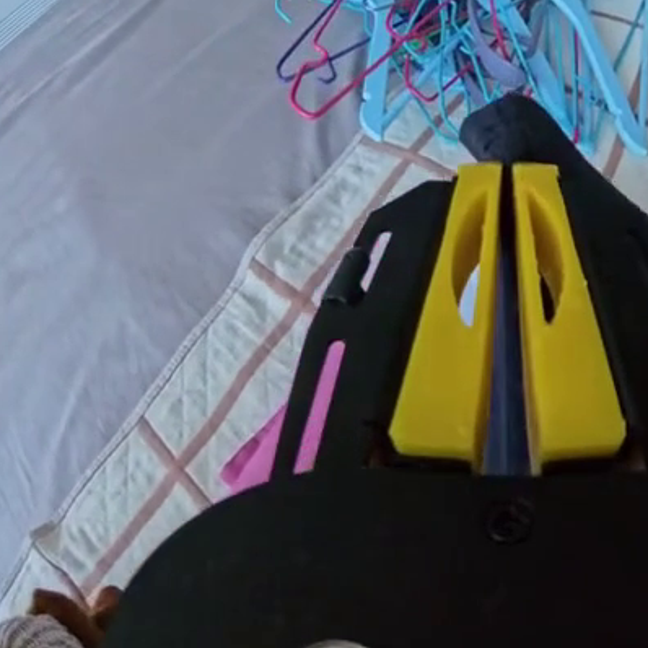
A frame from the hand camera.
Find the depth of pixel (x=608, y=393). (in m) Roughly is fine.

0.06 m

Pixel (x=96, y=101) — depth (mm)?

633 mm

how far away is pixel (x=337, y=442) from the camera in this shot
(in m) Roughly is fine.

0.07 m

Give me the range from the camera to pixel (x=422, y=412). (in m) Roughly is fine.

0.07 m

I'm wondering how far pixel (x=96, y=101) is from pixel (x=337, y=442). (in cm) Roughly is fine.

74 cm

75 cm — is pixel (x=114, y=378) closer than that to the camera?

yes

